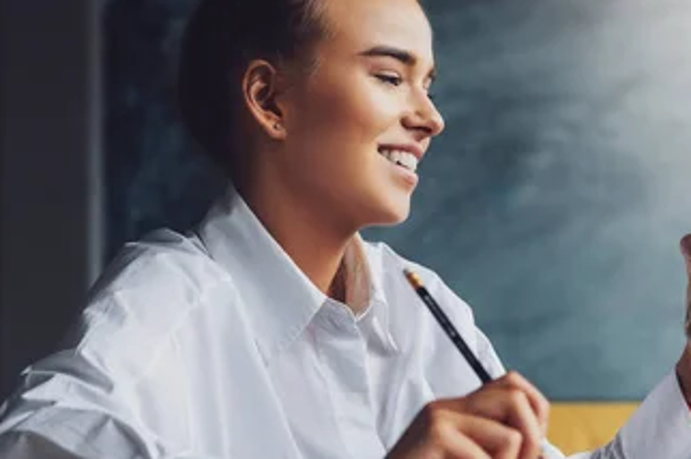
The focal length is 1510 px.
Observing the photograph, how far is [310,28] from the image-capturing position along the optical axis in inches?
67.1

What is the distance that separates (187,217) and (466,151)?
0.51 m

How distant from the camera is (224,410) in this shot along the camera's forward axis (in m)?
1.36

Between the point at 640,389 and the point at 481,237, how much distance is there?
39 centimetres

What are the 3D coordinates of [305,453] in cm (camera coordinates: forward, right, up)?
(141, -4, -21)

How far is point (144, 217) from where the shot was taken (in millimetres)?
2689

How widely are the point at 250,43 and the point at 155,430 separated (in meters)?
0.65

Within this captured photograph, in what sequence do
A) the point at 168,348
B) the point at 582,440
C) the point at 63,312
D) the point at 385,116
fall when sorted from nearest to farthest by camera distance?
the point at 168,348
the point at 385,116
the point at 582,440
the point at 63,312

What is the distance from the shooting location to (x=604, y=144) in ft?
8.93

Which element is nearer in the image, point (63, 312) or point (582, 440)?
point (582, 440)

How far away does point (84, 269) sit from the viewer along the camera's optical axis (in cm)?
265

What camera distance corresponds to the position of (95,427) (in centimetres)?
96

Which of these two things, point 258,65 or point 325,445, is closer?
point 325,445

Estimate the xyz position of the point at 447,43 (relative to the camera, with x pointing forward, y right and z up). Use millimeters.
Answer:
(2701, 182, 332)

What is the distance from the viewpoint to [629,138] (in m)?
2.72

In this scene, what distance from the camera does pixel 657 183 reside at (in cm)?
271

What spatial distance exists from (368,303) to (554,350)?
1.16 metres

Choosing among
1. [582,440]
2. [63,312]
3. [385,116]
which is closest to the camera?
[385,116]

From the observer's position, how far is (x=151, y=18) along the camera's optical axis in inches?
106

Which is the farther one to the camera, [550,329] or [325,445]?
[550,329]

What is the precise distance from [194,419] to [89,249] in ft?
4.46

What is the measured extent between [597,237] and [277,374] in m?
1.36

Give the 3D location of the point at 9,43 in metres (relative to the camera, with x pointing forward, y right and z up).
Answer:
(2.62, -0.58, 0.32)
